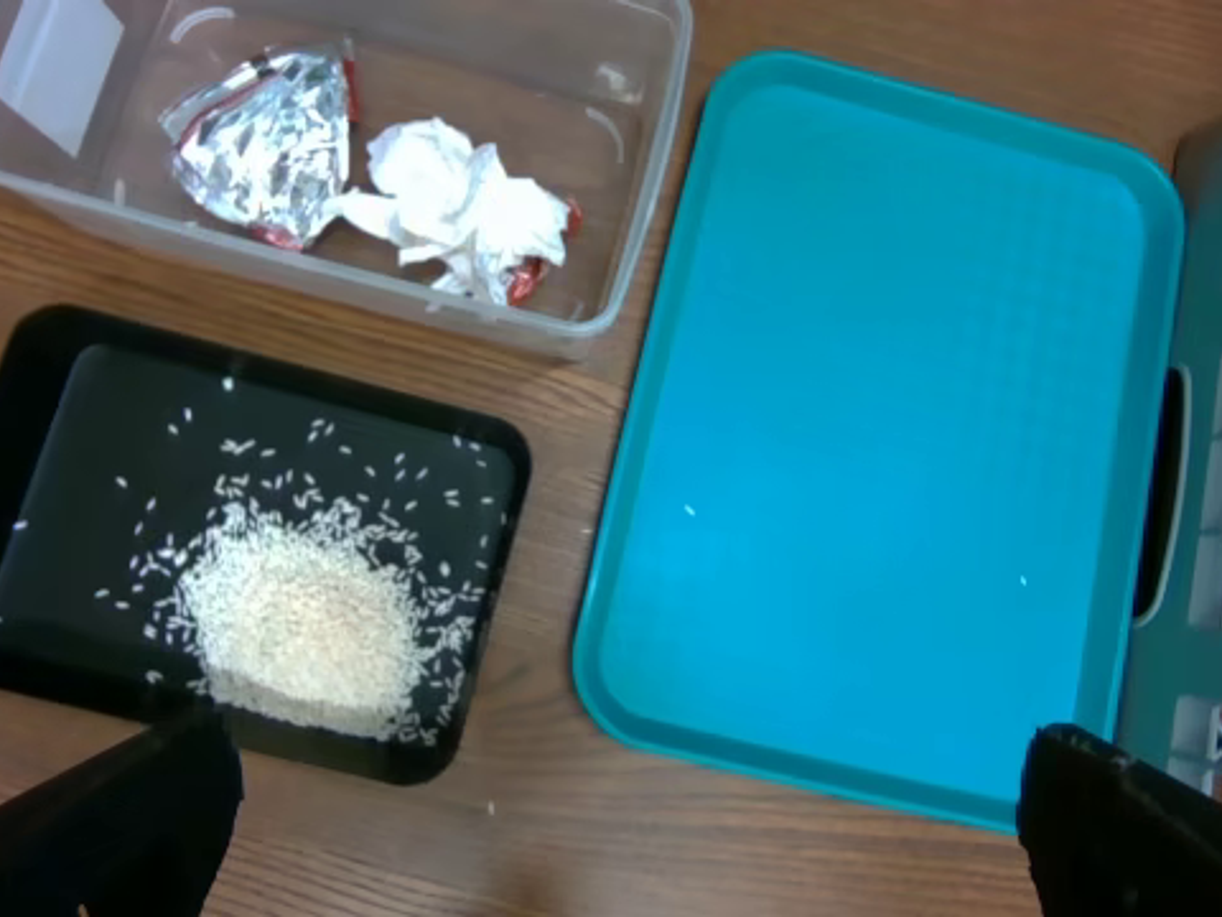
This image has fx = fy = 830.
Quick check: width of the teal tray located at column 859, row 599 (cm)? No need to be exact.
Around 31 centimetres, I'd say.
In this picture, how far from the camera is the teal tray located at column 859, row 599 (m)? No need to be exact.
Estimated at 0.47 metres.
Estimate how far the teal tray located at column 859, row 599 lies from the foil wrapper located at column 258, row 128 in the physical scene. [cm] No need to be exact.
Roughly 42 centimetres.
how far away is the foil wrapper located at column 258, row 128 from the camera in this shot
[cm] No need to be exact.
About 44 centimetres from the camera.
